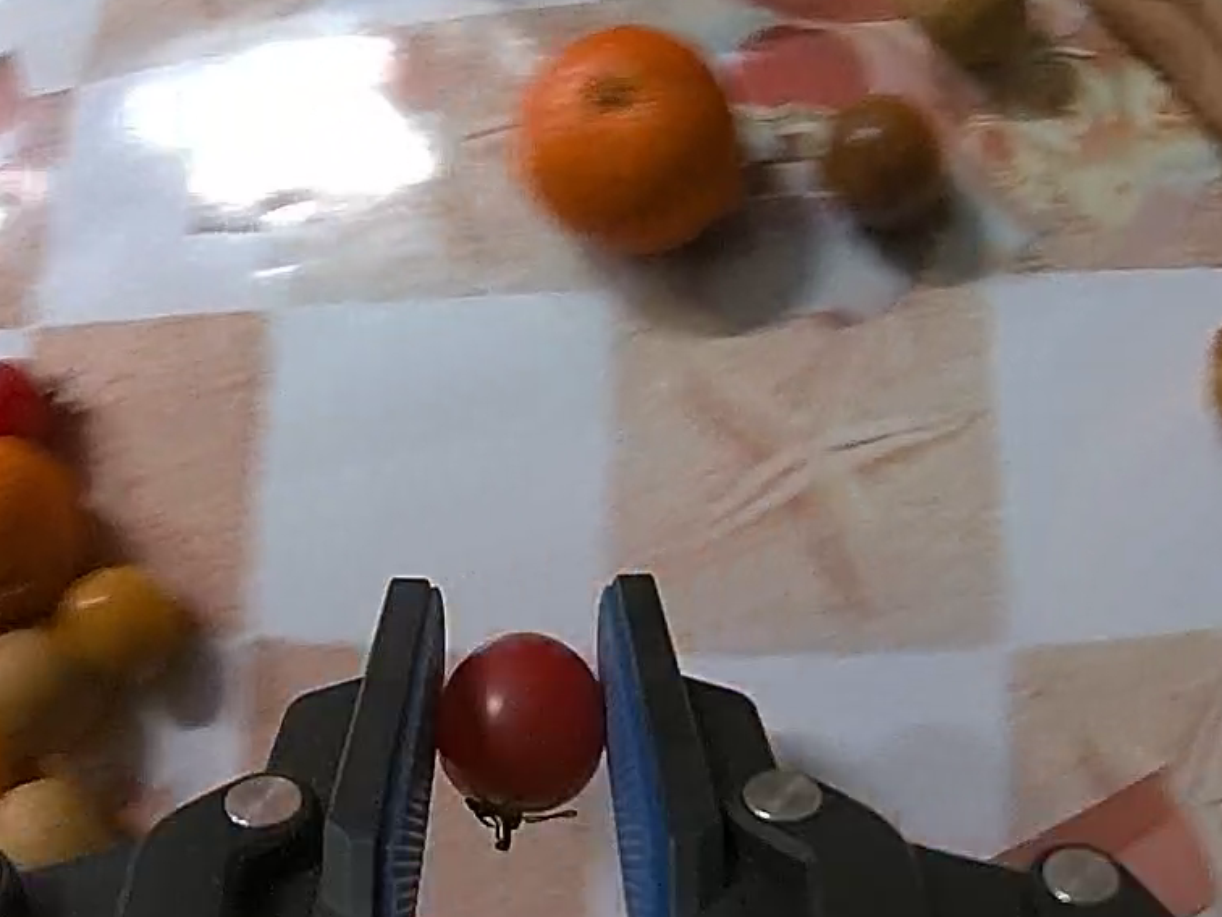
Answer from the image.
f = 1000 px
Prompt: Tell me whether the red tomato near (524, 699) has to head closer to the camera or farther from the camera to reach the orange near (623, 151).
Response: farther

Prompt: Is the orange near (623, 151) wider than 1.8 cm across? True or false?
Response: True.

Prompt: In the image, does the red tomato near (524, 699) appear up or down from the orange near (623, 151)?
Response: down

